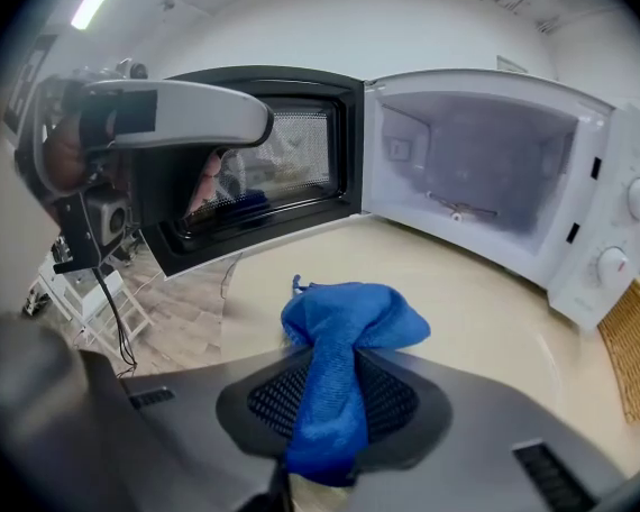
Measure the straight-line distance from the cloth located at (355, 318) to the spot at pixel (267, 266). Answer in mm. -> 162
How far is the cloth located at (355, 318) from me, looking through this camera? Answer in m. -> 0.099
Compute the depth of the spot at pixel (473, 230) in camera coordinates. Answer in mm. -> 184
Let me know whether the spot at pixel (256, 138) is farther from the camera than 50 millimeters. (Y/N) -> Y
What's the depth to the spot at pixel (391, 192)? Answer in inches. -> 13.3
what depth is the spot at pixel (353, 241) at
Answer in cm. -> 26.4
